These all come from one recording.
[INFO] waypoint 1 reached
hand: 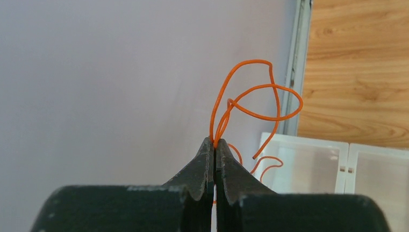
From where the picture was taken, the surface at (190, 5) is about 201 mm away.
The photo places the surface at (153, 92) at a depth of 176 mm.
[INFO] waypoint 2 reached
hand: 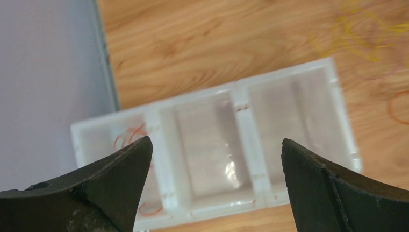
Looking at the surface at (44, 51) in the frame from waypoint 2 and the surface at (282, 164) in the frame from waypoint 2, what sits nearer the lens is the surface at (282, 164) in the frame from waypoint 2.
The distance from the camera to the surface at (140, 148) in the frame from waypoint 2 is 129 mm.
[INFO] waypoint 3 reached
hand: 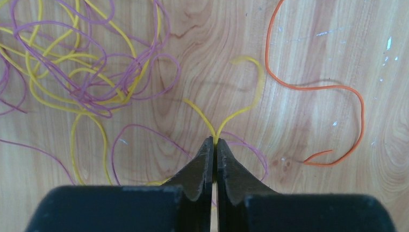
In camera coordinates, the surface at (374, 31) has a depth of 161 mm.
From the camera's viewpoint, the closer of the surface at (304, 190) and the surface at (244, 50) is the surface at (244, 50).
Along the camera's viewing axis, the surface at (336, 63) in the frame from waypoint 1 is 402 mm out.
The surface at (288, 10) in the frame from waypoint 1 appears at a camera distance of 445 mm.
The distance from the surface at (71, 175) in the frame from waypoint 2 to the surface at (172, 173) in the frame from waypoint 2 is 226 mm.
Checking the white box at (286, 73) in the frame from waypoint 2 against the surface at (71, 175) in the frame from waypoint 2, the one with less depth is the surface at (71, 175) in the frame from waypoint 2.
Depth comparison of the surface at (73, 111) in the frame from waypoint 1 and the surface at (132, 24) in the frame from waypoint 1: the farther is the surface at (132, 24) in the frame from waypoint 1.
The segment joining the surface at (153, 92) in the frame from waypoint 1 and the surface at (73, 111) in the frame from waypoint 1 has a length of 59 mm.
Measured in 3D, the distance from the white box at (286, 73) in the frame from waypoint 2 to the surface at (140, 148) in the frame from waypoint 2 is 220 mm.
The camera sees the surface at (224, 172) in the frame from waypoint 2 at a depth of 371 mm.
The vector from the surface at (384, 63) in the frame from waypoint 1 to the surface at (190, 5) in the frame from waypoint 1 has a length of 348 mm.
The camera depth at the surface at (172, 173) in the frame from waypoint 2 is 308 mm.
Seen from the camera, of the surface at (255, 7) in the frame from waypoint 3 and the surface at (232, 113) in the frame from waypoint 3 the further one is the surface at (232, 113) in the frame from waypoint 3.
